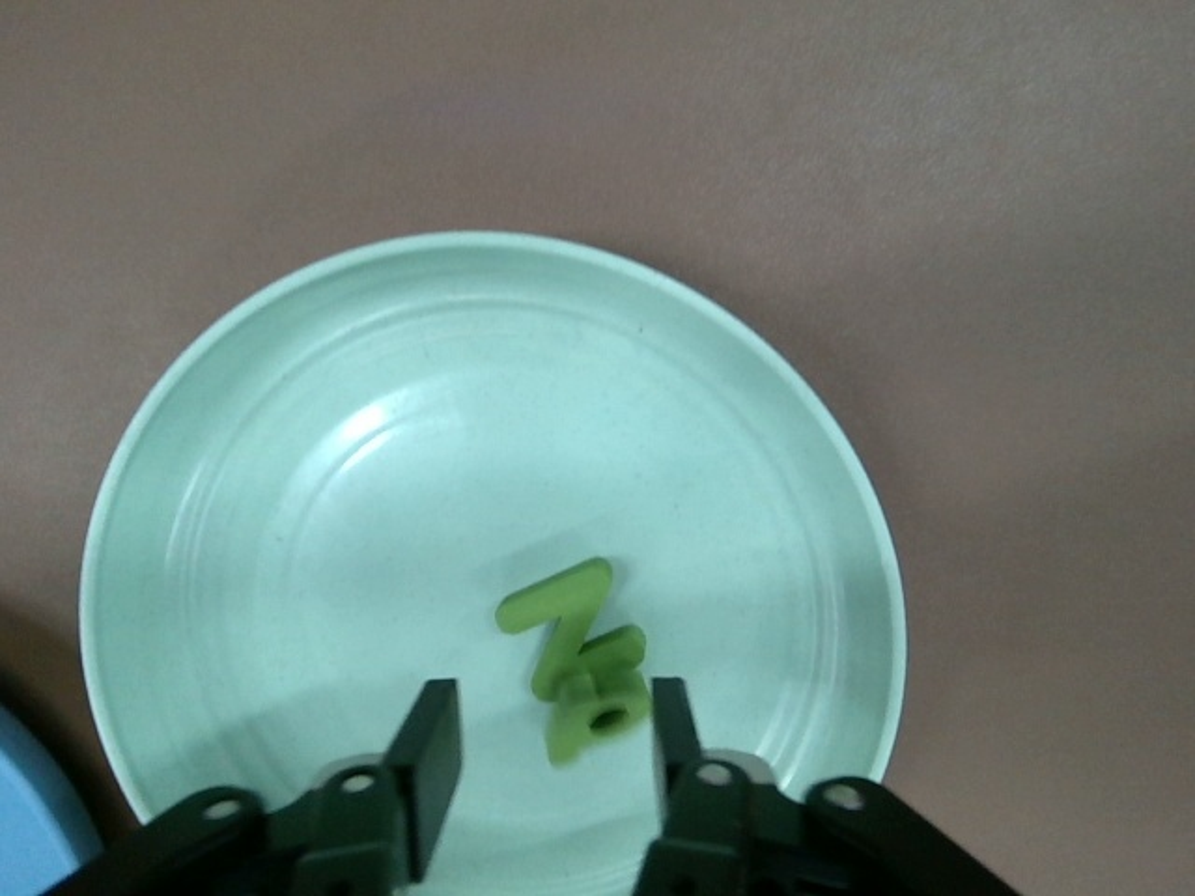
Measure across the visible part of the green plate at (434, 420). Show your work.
True span: about 19.3 cm
Opposite edges: (84, 564), (895, 564)
Span in pixels = 895 - 84 = 811 px
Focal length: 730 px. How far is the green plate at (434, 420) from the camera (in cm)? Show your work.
Distance from the camera = focal length * true span / span in pixels = 730 * 19.3 / 811 = 17.4 cm
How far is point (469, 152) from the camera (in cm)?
18.6
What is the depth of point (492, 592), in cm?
19.3
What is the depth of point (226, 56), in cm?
18.6
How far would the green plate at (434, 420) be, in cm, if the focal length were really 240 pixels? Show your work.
Distance from the camera = focal length * true span / span in pixels = 240 * 19.3 / 811 = 5.7 cm
